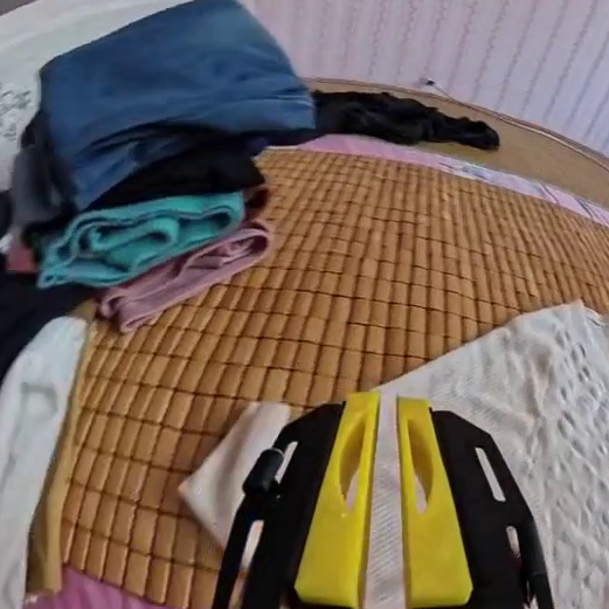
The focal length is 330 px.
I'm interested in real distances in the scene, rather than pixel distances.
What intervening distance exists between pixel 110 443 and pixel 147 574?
5.83 inches

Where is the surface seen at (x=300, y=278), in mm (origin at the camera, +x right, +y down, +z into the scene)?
(-6, -36, 474)

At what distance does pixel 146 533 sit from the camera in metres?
0.258

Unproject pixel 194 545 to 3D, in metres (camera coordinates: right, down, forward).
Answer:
(-0.116, 0.208, 0.247)

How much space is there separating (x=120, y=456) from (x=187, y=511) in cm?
10.6

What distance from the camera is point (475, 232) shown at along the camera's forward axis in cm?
57.0

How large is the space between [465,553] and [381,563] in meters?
0.238

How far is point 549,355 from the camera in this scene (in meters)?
0.355

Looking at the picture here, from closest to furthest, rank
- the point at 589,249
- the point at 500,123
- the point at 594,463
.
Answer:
the point at 594,463 < the point at 589,249 < the point at 500,123

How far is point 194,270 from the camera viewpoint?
1.613ft

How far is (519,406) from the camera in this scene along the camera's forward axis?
1.011ft

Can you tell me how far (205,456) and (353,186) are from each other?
57.2 centimetres

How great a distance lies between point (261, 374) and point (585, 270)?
639 mm

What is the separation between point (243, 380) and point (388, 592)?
26.1cm

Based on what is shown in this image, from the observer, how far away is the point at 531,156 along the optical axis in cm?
97.0

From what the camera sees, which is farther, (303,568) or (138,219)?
(138,219)

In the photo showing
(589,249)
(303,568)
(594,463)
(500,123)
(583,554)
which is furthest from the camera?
(500,123)

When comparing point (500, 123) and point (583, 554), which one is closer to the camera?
point (583, 554)

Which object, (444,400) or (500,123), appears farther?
(500,123)

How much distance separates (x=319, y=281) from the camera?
0.470 meters

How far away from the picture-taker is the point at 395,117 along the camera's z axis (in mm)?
925

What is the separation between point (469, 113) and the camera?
1276mm

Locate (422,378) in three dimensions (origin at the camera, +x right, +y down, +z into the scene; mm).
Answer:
(131, 80, 345)
